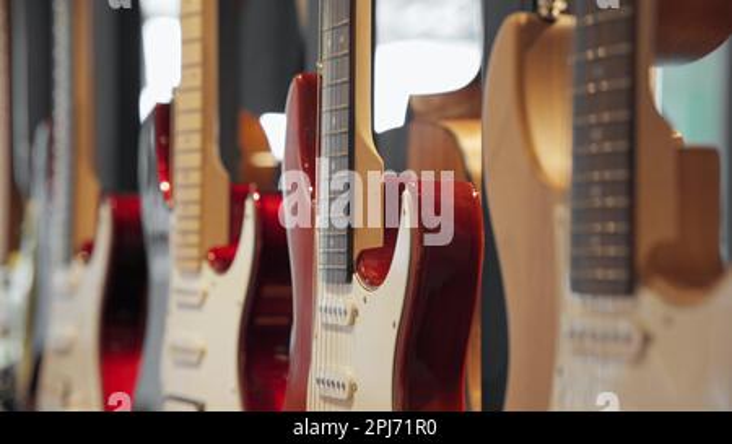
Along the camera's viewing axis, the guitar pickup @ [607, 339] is 131.9 cm out.
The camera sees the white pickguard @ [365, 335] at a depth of 157.5 cm.
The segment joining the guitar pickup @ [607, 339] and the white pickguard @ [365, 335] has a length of 30.2 cm.
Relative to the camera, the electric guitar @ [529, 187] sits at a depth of 139.6 cm.
